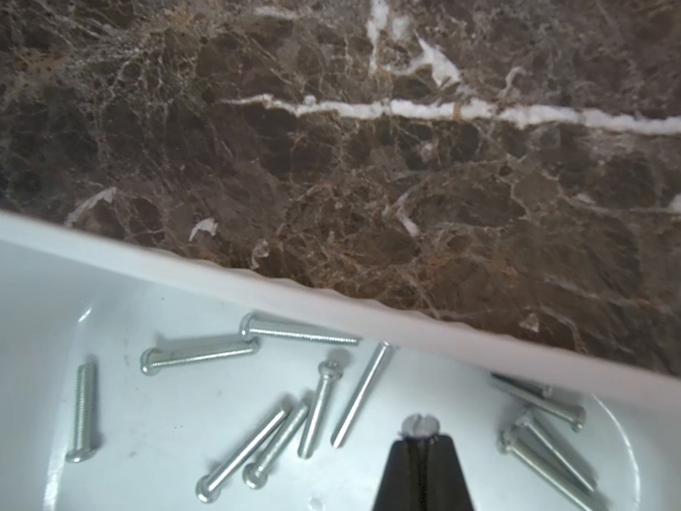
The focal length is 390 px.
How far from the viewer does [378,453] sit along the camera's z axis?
0.464 feet

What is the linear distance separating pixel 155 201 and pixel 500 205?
136mm

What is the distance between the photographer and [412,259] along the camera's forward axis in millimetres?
140

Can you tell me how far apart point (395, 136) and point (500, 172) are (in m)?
0.041

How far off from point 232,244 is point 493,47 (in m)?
0.121

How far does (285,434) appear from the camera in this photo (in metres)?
0.151

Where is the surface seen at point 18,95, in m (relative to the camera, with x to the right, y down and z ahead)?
(-0.134, -0.064, 0.192)

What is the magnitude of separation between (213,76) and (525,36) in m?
0.121

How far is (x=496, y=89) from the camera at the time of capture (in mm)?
131

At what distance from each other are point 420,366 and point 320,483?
5.5cm

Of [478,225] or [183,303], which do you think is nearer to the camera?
[478,225]

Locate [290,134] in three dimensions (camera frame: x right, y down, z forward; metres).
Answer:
(-0.018, -0.044, 0.155)

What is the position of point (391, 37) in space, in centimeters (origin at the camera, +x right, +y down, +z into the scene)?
(2.0, -7.7, 14.3)

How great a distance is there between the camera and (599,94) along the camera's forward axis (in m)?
0.120

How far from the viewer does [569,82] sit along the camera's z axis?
0.123 m

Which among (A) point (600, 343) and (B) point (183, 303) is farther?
(B) point (183, 303)

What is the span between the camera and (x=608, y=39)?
0.119 m

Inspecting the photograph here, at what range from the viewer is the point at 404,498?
0.242ft

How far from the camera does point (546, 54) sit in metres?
0.125

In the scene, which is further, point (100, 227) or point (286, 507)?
point (100, 227)

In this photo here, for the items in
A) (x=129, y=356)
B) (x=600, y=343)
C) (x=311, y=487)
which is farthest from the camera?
(x=129, y=356)

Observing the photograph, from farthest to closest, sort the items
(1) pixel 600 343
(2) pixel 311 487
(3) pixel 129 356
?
(3) pixel 129 356 > (2) pixel 311 487 > (1) pixel 600 343

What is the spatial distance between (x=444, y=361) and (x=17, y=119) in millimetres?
202
